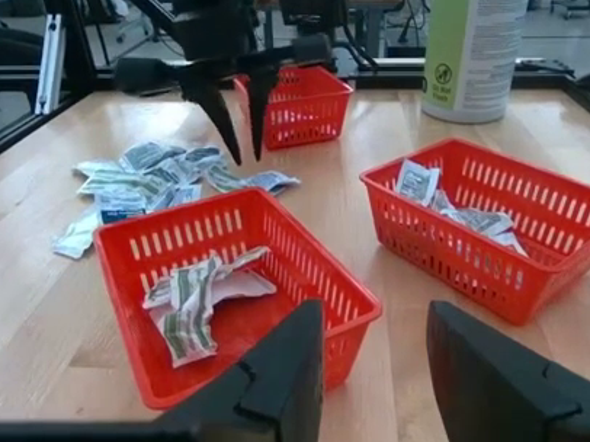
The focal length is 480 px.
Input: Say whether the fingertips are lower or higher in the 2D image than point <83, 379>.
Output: higher
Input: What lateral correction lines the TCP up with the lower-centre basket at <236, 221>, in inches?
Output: left by 3 in
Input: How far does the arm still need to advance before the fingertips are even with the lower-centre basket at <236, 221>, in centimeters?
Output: about 21 cm
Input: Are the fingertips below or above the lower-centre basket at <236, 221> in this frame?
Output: below
